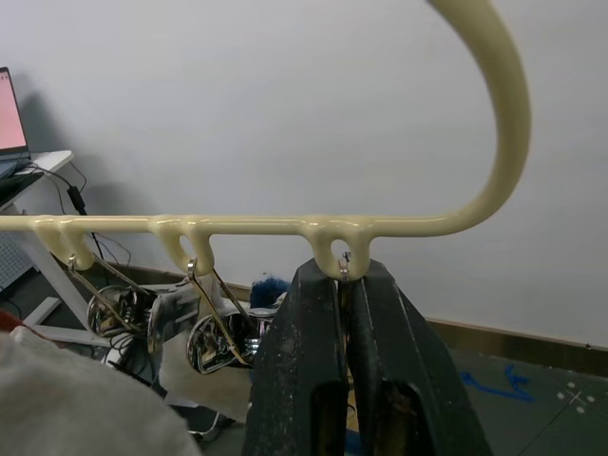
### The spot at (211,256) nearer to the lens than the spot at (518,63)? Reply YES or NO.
NO

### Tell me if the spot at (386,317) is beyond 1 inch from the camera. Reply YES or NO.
YES

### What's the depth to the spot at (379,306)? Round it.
3 inches

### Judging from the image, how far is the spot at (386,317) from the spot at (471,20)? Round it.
2 inches

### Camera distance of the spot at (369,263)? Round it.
3 inches

